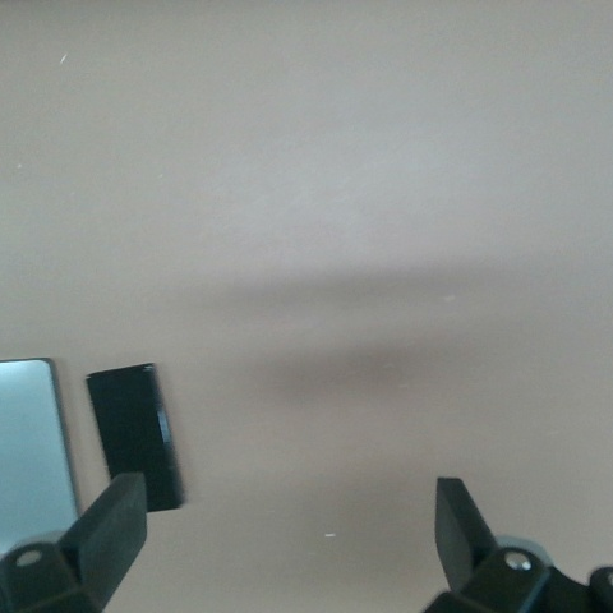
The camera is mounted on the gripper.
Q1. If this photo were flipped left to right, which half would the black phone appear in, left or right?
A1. right

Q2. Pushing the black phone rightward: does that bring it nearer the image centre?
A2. yes

